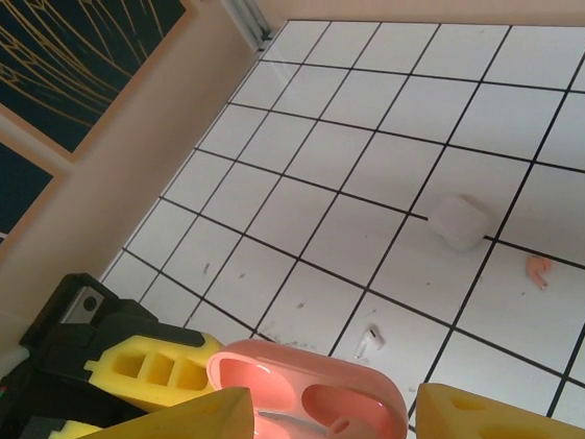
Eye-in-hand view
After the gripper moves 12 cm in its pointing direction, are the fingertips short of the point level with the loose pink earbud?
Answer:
yes
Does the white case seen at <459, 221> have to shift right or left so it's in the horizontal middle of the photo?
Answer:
left
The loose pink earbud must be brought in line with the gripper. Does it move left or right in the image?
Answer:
left
